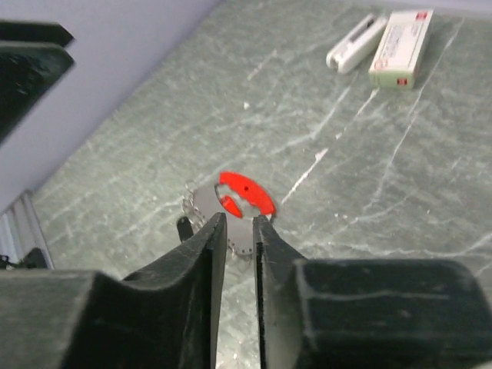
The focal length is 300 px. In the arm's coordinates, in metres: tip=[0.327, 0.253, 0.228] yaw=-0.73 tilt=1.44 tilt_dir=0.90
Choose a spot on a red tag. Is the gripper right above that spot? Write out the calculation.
Red tag: at (420, 15)
Spot straight below the gripper: (332, 296)
Error right in the image ~ 0.176 m
Error up in the image ~ 0.344 m
Image right, in the arm's axes = (cos(yaw), sin(yaw)) = (cos(-0.73), sin(-0.73)) = (0.745, -0.667)
Image up, in the arm's axes = (-sin(yaw), cos(yaw)) = (0.667, 0.745)
Move = error right * image right + error up * image up = 0.176 * (0.745, -0.667) + 0.344 * (0.667, 0.745) = (0.361, 0.139) m
Target = tip + move = (0.327, 0.253) + (0.361, 0.139) = (0.688, 0.392) m
Length of the move = sqrt(0.361**2 + 0.139**2) = 0.387 m
Lined up (within 0.02 m)? 0.387 >= 0.02, so no
